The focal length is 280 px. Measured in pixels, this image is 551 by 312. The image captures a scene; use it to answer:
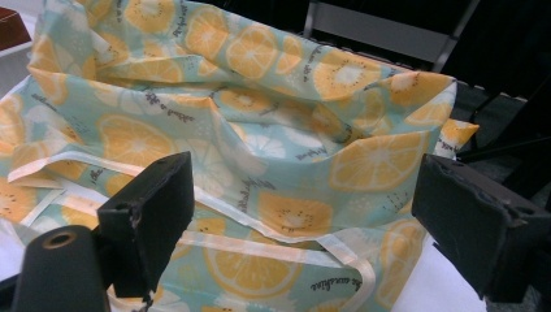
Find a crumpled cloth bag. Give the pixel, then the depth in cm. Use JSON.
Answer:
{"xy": [260, 156], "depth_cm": 11.8}

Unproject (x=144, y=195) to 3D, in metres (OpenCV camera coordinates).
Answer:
(-0.031, 0.009, 0.067)

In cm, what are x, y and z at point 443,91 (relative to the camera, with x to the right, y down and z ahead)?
(8.8, -3.3, 14.7)

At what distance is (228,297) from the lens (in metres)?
0.14

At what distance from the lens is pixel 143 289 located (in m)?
0.07

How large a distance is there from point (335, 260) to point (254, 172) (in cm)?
6.6

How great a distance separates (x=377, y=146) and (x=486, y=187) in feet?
0.20

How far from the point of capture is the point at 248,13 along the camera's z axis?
1997 mm

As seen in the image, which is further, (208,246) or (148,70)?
(148,70)

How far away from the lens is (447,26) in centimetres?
146.3

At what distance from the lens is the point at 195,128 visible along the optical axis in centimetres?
15.4

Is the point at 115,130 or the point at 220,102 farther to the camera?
the point at 220,102

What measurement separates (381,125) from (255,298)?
5.28 inches

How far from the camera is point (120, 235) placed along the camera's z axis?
6.2cm

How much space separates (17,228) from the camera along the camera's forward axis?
15.4cm

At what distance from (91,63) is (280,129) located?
0.15m

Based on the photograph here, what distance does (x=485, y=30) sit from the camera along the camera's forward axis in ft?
4.87

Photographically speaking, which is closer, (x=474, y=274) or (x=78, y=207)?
(x=474, y=274)
